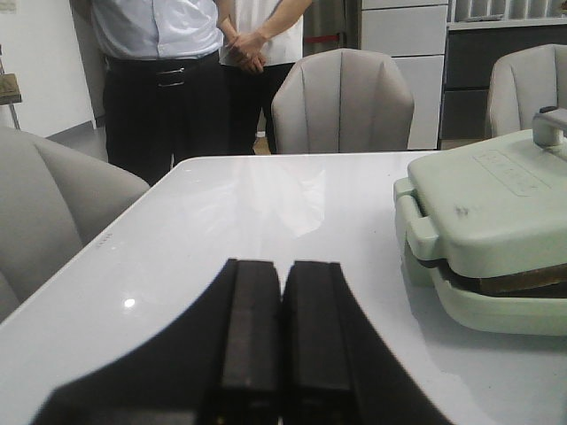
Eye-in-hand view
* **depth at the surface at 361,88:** 1539 mm
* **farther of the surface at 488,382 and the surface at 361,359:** the surface at 488,382
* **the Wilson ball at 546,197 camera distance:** not visible
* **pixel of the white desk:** 266,230
